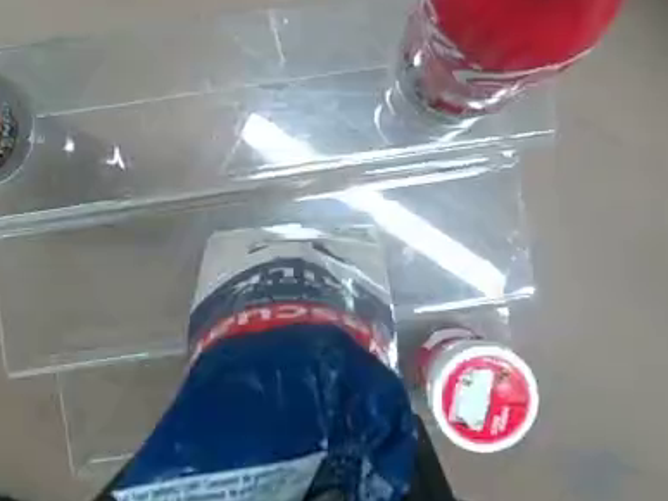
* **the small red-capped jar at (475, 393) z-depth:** 33.9 centimetres
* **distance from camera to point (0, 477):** 45.4 centimetres
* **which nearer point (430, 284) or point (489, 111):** point (489, 111)
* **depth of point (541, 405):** 45.8 centimetres
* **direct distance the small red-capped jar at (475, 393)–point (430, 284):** 6.0 centimetres
